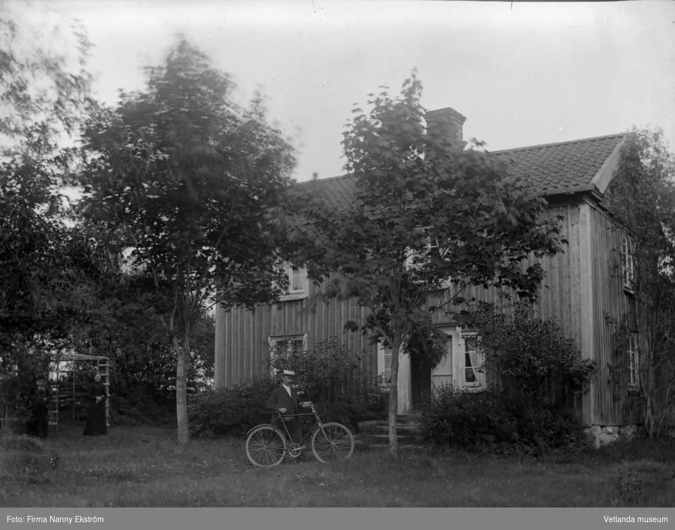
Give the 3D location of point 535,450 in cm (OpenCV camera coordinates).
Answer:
(368, 345, 1450)

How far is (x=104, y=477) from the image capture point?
10992mm

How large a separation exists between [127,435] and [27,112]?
11.3m

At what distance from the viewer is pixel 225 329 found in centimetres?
2138

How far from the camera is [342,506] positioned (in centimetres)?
941

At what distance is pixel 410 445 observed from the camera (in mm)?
15719

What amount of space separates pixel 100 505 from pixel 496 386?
31.1 ft

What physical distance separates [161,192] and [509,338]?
24.6ft

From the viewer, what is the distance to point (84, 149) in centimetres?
1342

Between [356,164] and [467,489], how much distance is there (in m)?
5.41

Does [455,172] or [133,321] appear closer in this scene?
[455,172]

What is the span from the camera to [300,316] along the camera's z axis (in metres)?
19.8

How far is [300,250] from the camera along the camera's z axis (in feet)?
41.9

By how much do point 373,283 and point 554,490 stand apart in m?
4.00

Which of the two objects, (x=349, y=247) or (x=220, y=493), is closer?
(x=220, y=493)

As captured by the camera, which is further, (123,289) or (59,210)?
(123,289)

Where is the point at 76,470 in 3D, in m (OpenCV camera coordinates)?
(-3.85, 3.03, 11.51)

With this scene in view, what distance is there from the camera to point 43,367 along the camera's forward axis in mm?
13094

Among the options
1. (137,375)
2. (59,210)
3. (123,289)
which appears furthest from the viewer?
(137,375)

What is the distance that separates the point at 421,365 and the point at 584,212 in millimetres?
5076

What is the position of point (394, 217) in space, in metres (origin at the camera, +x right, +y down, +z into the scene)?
(0.89, -0.75, 12.34)

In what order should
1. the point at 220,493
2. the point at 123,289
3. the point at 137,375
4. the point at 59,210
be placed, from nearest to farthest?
the point at 220,493, the point at 59,210, the point at 123,289, the point at 137,375

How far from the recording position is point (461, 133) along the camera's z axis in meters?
15.9
